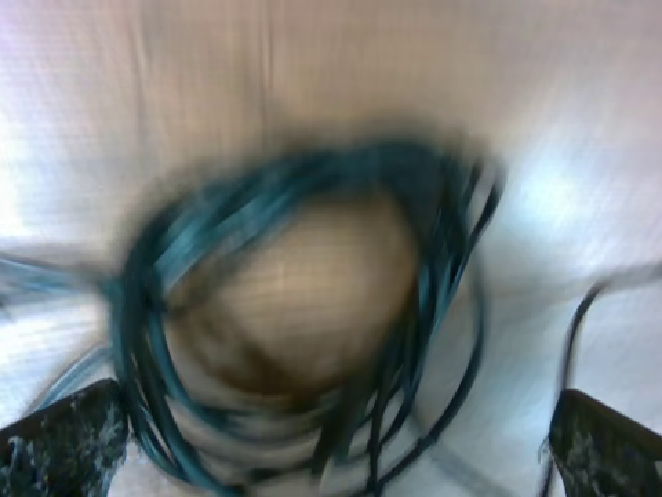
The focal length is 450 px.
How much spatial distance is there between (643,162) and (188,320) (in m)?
0.210

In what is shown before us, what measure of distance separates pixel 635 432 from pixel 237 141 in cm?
12.5

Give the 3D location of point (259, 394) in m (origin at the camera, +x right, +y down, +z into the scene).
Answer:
(-0.024, 0.050, 0.155)

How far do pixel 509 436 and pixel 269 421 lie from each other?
0.110 meters

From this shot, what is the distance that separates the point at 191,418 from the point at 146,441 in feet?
0.048

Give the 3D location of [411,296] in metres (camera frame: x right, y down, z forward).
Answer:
(0.031, 0.018, 0.170)

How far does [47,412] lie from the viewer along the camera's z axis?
7.6cm

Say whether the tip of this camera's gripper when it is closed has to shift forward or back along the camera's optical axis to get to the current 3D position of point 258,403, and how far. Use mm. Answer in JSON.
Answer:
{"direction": "forward", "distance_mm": 60}

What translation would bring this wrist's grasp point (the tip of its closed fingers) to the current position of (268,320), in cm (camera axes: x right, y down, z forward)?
(-2.3, -0.9, 5.8)

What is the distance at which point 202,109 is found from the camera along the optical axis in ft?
0.453

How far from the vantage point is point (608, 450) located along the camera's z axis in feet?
0.245

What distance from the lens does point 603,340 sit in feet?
0.682

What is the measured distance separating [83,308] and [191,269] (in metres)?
0.032

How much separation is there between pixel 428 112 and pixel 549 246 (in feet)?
0.266

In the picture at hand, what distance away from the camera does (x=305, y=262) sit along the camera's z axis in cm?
15.5

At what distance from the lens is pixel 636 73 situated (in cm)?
19.5

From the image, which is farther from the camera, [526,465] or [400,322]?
[526,465]

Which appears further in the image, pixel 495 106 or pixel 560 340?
pixel 560 340

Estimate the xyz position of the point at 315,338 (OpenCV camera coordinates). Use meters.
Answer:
(-0.006, 0.032, 0.159)

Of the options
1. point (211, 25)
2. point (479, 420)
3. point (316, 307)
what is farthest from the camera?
point (479, 420)

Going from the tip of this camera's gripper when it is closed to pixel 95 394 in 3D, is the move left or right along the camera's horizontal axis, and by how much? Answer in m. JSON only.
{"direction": "left", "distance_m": 0.047}

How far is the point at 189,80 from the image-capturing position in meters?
0.136

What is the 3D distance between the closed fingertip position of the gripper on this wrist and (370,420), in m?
0.083

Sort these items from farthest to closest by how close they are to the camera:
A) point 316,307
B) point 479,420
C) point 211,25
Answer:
point 479,420 → point 316,307 → point 211,25

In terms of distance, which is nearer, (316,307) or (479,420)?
(316,307)

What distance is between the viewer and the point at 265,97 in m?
0.144

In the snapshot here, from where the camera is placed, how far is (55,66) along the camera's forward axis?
0.125 meters
